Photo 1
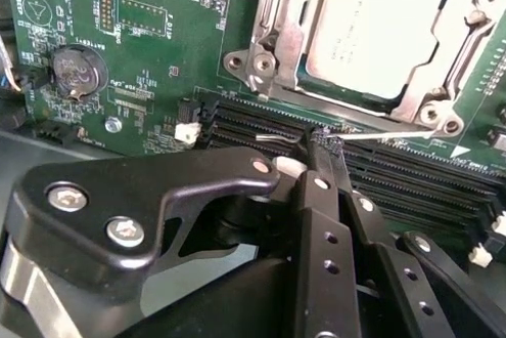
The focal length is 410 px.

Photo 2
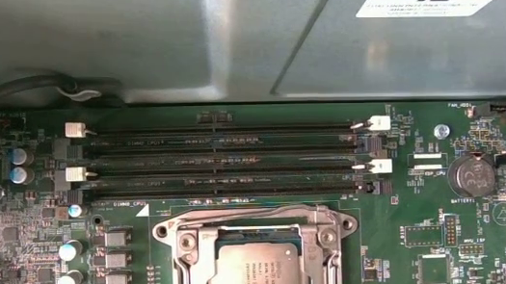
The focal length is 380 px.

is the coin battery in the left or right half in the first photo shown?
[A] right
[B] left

B

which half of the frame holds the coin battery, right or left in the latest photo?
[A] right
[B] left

A

